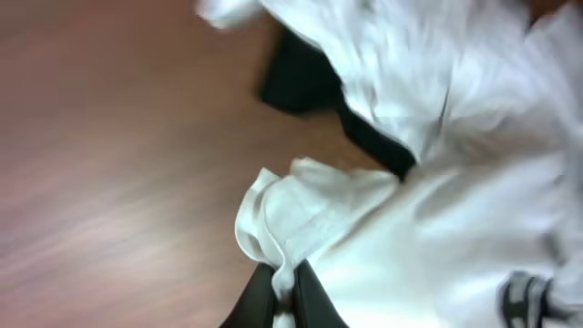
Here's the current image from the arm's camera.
Question: Estimate how far from the lens the white garment at (428,182) is. Round it.
Answer: 10 inches.

Question: Quick one: depth of the spot at pixel (41,128)? Round it.
Answer: 14 inches.

Question: Work out which of the spot at pixel (187,56) and the spot at pixel (549,199) is closer to the camera.
Answer: The spot at pixel (549,199).

Question: How far away from the viewer does the spot at pixel (472,198) sit? Round it.
Answer: 10 inches.

Question: Looking at this photo, what's the depth of the spot at pixel (581,85)? Round it.
Answer: 10 inches.

